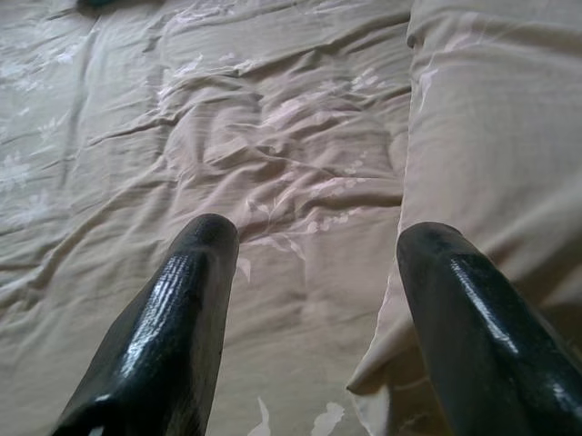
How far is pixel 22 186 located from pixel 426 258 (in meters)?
0.595

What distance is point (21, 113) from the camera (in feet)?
2.057

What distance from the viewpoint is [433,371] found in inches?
3.37

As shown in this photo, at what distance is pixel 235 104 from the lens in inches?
21.58

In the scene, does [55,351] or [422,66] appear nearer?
[55,351]

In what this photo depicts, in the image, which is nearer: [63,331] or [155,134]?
[63,331]

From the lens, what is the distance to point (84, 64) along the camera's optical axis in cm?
69.9

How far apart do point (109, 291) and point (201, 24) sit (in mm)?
569

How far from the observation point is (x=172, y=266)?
0.070m

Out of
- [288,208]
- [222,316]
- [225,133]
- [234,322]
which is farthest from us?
[225,133]

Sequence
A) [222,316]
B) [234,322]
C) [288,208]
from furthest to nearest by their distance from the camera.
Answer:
[288,208]
[234,322]
[222,316]

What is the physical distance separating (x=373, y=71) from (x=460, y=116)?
0.269 meters

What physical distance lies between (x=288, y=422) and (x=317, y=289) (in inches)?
4.58

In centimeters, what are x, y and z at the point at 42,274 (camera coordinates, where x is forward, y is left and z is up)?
(40.9, 28.5, -6.4)

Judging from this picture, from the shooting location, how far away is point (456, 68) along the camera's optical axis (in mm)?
360

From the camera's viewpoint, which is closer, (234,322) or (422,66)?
(234,322)

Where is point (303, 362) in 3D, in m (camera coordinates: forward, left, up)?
(0.311, -0.008, -0.124)

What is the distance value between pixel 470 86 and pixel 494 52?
5.2 cm

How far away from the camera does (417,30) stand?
476 mm

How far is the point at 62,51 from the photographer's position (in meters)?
0.748

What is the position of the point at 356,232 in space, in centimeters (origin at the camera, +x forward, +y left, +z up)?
(38.0, -6.5, -1.5)

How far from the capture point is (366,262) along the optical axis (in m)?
0.357

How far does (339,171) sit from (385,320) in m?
0.220
